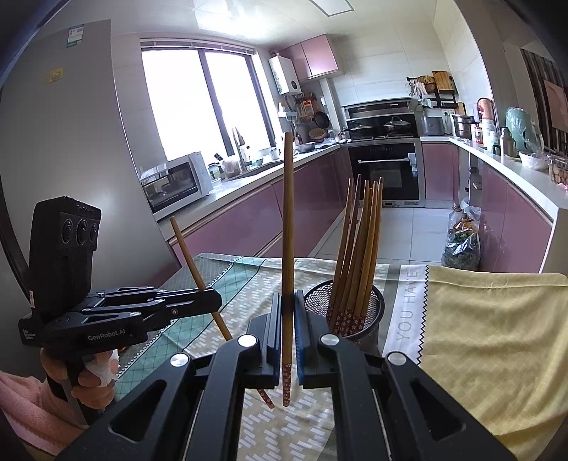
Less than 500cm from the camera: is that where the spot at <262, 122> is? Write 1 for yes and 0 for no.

1

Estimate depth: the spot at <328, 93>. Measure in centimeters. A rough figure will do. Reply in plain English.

The distance from the camera to the spot at <328, 93> is 229cm.

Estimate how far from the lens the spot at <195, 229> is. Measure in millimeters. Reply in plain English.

The spot at <195, 229> has a depth from the camera of 851mm.

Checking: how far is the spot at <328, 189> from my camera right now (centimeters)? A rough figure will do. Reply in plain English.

The spot at <328, 189> sits 203cm from the camera.

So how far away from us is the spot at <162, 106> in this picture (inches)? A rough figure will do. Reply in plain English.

In camera coordinates, the spot at <162, 106> has a depth of 47in.

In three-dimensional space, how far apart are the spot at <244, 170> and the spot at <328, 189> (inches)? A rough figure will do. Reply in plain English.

The spot at <244, 170> and the spot at <328, 189> sit about 33in from each other.

